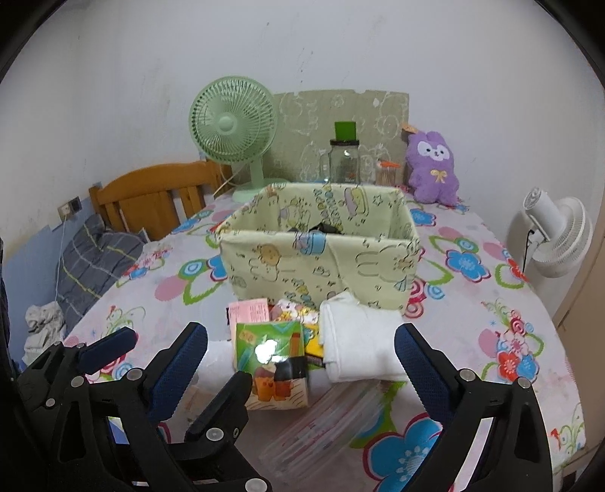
What's the distance from my viewpoint to the bin at pixel (321, 260)?

around 0.203m

Verify: the spot at (477, 323) has smaller depth from the camera than the spot at (132, 212).

yes

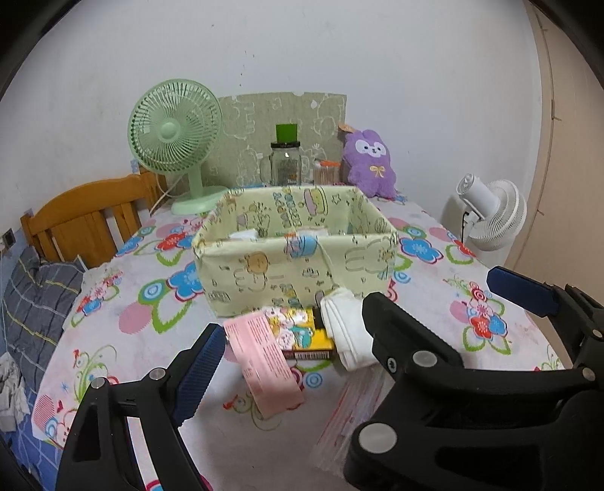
What's the distance from my viewpoint to the yellow cartoon-printed box at pixel (302, 334)?

around 0.201m

Verify: the pink packet at pixel (261, 365) has smaller depth from the camera than the spot at (464, 223).

yes

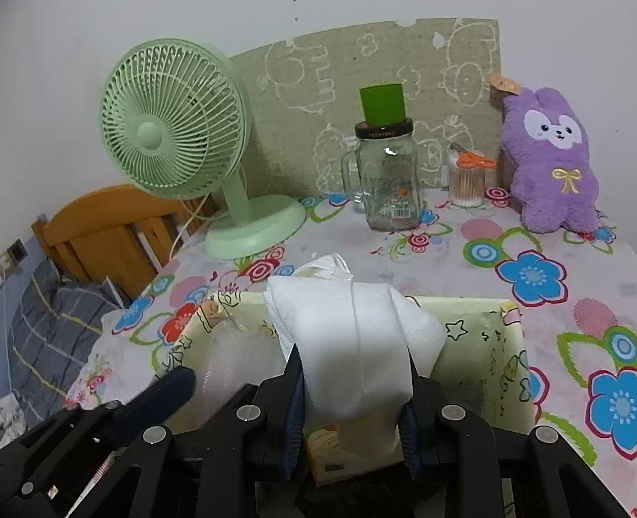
What's the distance from my viewpoint to the spot at (367, 100)?

around 0.324m

Verify: the spot at (435, 266) has smaller depth from the camera than the folded white cloth at pixel (352, 333).

no

